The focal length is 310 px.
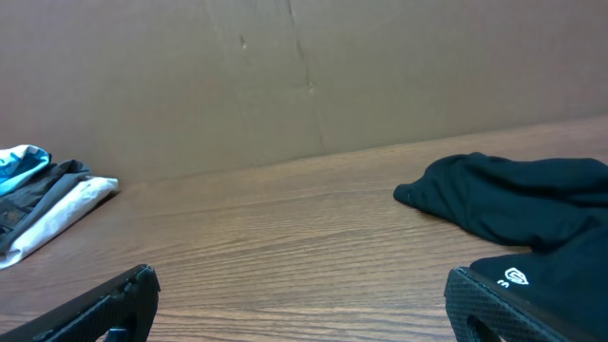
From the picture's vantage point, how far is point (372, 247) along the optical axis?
1.211 ft

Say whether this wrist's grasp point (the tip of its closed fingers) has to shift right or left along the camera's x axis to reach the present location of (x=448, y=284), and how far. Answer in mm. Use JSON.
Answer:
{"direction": "right", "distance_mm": 46}

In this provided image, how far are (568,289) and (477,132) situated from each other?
386 mm

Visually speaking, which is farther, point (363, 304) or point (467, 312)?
point (363, 304)

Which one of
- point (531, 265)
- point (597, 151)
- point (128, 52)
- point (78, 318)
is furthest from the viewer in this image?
point (128, 52)

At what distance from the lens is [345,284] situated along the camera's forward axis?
0.328 m

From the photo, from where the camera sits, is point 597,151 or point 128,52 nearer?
point 597,151

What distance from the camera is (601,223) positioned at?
28.2 centimetres

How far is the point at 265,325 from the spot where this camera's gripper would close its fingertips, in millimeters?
247

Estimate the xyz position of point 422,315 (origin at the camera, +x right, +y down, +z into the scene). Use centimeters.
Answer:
(10.9, 13.2, 27.6)

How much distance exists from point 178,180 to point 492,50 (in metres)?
0.680

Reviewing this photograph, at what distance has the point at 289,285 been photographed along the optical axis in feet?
1.135

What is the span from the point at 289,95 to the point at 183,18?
23.7 cm

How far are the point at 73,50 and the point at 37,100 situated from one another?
17.3 centimetres

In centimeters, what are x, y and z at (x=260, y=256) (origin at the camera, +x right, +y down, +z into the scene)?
(-5.3, 11.3, 40.4)

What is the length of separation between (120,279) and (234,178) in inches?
22.97

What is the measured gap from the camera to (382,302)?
298mm

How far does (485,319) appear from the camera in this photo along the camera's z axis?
75 millimetres

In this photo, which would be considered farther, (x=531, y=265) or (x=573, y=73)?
(x=573, y=73)

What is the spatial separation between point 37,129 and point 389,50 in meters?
0.820

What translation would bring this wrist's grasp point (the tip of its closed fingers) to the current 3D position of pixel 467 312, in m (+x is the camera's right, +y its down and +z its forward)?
(0.046, 0.004, -0.012)

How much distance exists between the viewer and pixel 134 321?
8.3 cm

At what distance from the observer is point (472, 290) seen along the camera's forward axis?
8.1 cm

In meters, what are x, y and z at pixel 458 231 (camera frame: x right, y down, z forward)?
(0.184, 0.072, 0.358)

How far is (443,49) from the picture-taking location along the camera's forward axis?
1.725 feet

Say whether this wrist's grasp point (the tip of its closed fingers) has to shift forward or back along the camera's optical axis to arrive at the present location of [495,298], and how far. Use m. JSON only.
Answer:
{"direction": "back", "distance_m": 0.023}

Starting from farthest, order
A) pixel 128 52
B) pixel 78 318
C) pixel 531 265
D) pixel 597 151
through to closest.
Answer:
pixel 128 52 → pixel 597 151 → pixel 531 265 → pixel 78 318
